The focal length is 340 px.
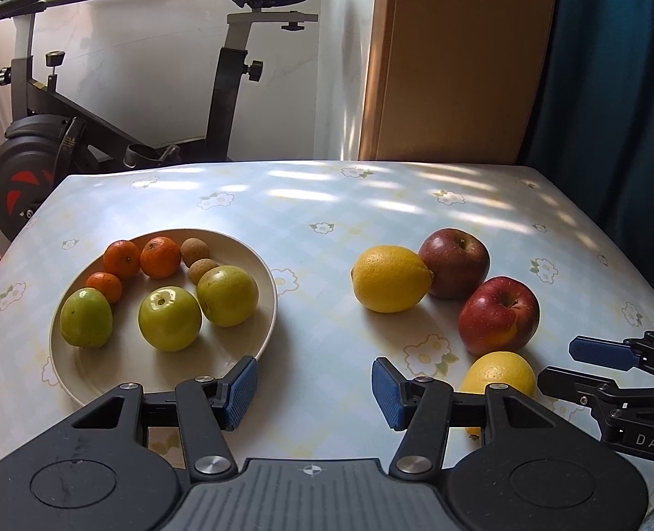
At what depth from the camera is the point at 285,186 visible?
0.435 m

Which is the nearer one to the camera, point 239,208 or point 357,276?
point 357,276

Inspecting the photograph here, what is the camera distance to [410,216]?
1.315ft

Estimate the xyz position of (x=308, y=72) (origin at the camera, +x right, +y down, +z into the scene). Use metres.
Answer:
(-0.056, -0.629, 0.976)

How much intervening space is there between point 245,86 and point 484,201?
85.9 centimetres

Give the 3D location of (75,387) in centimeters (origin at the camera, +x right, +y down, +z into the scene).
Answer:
(-18.0, 8.6, 18.4)

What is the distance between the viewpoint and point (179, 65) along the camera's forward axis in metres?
0.861

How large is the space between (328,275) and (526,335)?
0.183m

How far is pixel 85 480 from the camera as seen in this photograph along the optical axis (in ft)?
0.137

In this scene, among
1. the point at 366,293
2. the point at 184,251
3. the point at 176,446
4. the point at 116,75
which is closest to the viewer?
the point at 176,446

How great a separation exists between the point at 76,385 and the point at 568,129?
2.661 ft

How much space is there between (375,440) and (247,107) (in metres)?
1.074

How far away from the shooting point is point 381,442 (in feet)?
0.668

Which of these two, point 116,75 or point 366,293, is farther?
point 116,75

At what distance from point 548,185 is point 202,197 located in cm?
59.4

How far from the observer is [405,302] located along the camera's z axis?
0.263m

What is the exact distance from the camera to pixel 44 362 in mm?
212

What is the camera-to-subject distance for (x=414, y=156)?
22.33 inches

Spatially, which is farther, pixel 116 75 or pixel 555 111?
pixel 116 75

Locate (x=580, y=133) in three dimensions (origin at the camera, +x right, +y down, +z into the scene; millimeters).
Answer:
(486, -258, 482)

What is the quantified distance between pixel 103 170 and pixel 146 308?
80.8cm

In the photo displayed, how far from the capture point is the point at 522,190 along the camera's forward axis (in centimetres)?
49.7

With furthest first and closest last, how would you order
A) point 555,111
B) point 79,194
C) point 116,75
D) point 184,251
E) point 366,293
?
point 116,75, point 555,111, point 79,194, point 184,251, point 366,293
